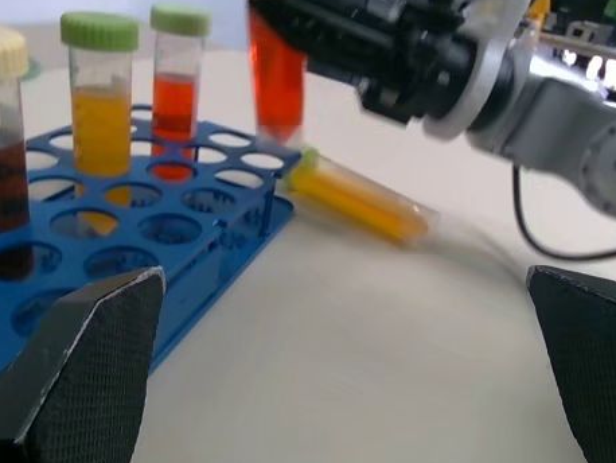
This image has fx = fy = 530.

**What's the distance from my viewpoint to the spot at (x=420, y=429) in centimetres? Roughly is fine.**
22 centimetres

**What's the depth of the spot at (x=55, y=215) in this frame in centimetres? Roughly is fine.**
23 centimetres

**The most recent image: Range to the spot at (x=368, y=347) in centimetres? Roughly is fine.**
26 centimetres

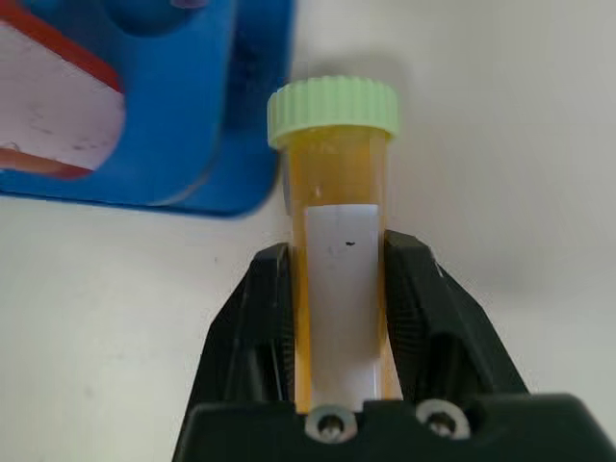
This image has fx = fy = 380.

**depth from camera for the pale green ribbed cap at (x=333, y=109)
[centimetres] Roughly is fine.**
8 centimetres

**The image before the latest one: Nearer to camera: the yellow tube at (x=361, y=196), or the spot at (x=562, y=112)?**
the spot at (x=562, y=112)

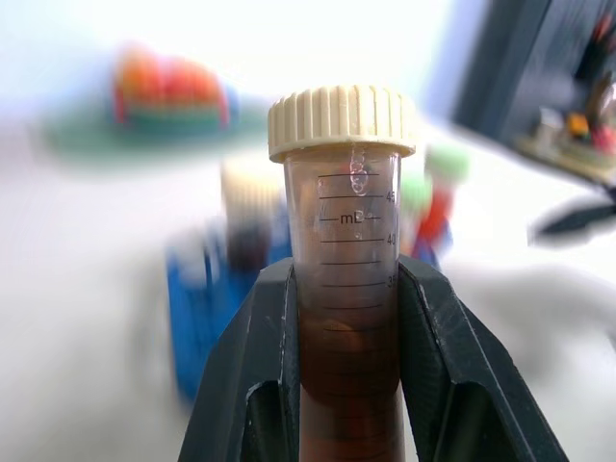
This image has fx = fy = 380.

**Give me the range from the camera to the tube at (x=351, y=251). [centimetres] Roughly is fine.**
8 centimetres

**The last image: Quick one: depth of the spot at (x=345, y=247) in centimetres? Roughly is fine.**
8 centimetres

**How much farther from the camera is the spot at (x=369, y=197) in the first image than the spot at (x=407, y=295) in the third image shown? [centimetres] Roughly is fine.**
28 centimetres

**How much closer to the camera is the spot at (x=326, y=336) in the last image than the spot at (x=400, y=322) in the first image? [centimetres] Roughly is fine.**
20 centimetres

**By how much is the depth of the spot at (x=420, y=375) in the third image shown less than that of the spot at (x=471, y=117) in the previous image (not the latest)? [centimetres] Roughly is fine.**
3 centimetres

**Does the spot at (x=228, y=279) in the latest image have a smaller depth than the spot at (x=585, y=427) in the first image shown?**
no

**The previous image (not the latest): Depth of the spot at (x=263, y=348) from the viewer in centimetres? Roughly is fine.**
7 centimetres

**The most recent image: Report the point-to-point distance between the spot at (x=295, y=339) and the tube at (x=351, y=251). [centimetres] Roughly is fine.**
2 centimetres

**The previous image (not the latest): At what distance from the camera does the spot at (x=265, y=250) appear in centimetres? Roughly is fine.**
9 centimetres

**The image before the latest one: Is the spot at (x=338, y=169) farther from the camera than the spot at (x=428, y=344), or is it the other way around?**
the spot at (x=338, y=169)

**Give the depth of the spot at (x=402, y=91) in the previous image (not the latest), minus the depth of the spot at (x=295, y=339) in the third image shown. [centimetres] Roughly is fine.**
3 centimetres

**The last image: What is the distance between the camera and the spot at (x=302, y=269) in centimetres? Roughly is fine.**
8 centimetres

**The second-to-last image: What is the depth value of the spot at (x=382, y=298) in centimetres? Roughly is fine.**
9 centimetres

